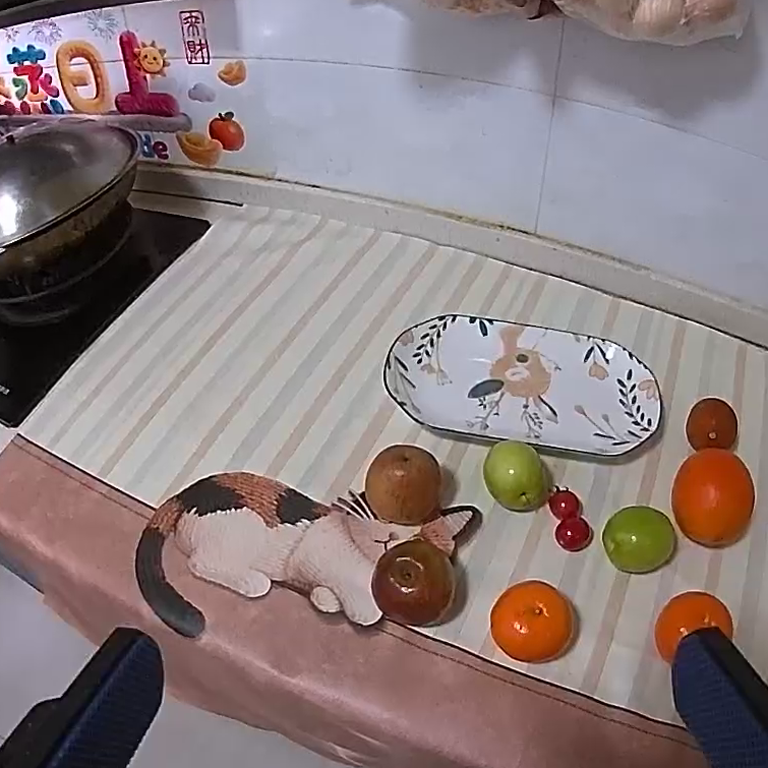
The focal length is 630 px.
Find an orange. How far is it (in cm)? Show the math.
Location: (531, 619)
Endpoints: (490, 621), (573, 621)
Span in pixels = 573 - 490 = 83 px
Real span: about 6.2 cm
Distance from the camera = focal length * real span / span in pixels = 630 * 6.2 / 83 = 47.1 cm
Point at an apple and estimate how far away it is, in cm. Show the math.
Location: (514, 472)
Endpoints: (503, 441), (526, 510)
Span in pixels = sqrt((526 - 503)^2 + (510 - 441)^2) = 73 px
Real span: about 6.3 cm
Distance from the camera = focal length * real span / span in pixels = 630 * 6.3 / 73 = 54.4 cm
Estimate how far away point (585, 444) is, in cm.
58.1
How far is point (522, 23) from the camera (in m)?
0.521
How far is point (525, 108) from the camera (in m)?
0.599
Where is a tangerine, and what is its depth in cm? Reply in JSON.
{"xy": [695, 610], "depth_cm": 43.9}
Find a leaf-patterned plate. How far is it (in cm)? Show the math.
Location: (474, 376)
Endpoints: (384, 361), (661, 407)
Span in pixels = sqrt((661 - 384)^2 + (407 - 361)^2) = 281 px
Real span: about 28.2 cm
Distance from the camera = focal length * real span / span in pixels = 630 * 28.2 / 281 = 63.2 cm
